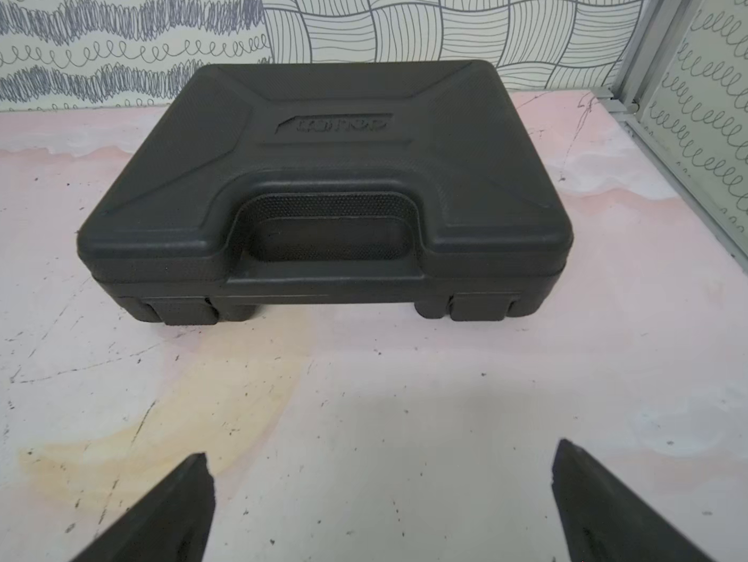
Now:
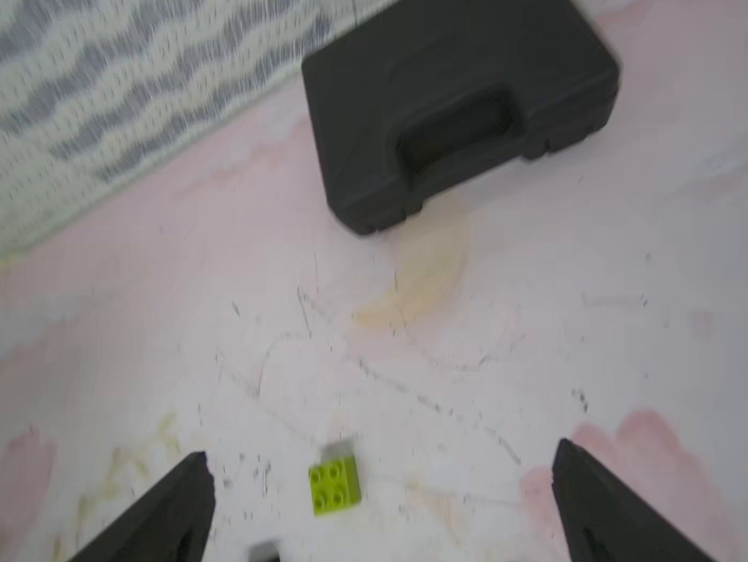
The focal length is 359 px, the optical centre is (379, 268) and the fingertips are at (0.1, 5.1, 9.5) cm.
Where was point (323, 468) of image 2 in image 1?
out of view
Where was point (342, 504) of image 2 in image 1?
out of view
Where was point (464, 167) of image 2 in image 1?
[324, 280]
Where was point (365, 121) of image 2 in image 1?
[215, 153]
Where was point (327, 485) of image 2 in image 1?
out of view
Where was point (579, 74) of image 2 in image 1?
[519, 222]
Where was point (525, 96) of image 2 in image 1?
[439, 218]
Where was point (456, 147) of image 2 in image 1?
[330, 251]
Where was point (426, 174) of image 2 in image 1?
[267, 268]
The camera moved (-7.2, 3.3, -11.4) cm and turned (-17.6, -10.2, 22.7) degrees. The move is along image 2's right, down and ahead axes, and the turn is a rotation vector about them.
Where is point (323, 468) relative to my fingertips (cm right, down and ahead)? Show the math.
Same point in image 1: out of view, so can't triangulate
Depth: about 27.9 cm
Right of the camera: about -4.4 cm
Down from the camera: about 14.5 cm
Offset = (right, down, depth) - fingertips = (-4.4, 14.5, 27.9) - (0.1, 5.1, 9.5) = (-4.5, 9.4, 18.4) cm
Between the fingers? no
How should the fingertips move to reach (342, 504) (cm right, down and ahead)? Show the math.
Same point in image 1: out of view, so can't triangulate
Depth: about 26.4 cm
Right of the camera: about -2.8 cm
Down from the camera: about 16.2 cm
Offset = (right, down, depth) - fingertips = (-2.8, 16.2, 26.4) - (0.1, 5.1, 9.5) = (-2.9, 11.1, 16.9) cm
Between the fingers? no
